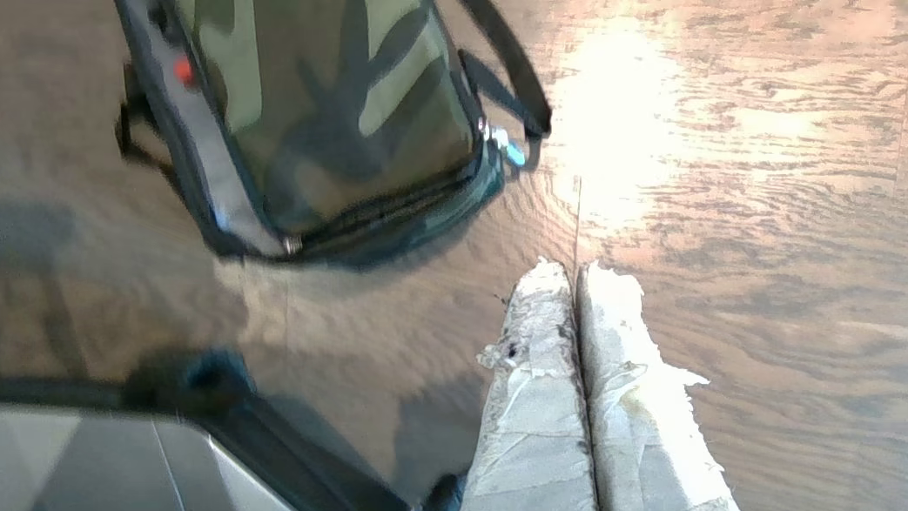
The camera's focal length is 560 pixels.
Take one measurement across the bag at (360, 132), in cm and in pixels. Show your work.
Physical size ≈ 44.7 cm
Endpoints: (116, 132), (548, 132)
Size in the image = 548 − 116 = 432 px
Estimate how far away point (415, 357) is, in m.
0.597
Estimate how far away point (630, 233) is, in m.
0.578
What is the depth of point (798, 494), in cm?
60.7
